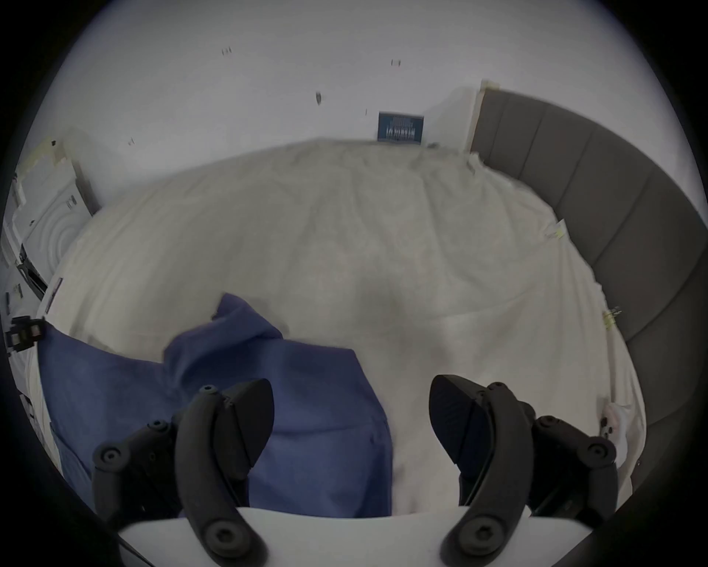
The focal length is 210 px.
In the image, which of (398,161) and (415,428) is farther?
(398,161)

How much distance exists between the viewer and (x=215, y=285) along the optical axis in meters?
0.227

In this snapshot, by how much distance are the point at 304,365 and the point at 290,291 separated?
0.276ft

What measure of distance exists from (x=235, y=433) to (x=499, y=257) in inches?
12.92

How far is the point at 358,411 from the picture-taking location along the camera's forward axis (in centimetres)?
15.1

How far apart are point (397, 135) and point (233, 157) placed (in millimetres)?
649

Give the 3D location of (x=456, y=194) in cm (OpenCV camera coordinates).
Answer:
(19.9, -17.6, 35.7)

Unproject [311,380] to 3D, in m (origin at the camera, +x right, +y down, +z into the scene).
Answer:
(-0.037, 0.082, 0.165)

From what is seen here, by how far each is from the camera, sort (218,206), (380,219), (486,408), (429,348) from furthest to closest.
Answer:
(218,206), (380,219), (429,348), (486,408)

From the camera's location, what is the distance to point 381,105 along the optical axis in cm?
58.7

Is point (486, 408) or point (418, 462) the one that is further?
point (418, 462)

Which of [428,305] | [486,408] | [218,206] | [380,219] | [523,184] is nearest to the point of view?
[486,408]

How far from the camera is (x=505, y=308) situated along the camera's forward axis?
0.201m

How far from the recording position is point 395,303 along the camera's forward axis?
8.34 inches

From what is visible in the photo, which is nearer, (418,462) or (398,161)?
(418,462)

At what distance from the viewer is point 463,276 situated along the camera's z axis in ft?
0.755

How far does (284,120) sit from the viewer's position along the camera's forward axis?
60.7 cm

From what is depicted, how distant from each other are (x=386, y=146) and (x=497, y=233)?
0.489 meters

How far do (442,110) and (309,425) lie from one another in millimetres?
981

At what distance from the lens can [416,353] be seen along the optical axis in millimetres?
179

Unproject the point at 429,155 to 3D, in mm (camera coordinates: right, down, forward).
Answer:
(227, -391, 533)

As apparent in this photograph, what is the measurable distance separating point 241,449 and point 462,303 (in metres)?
0.225

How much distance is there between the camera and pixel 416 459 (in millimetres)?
125
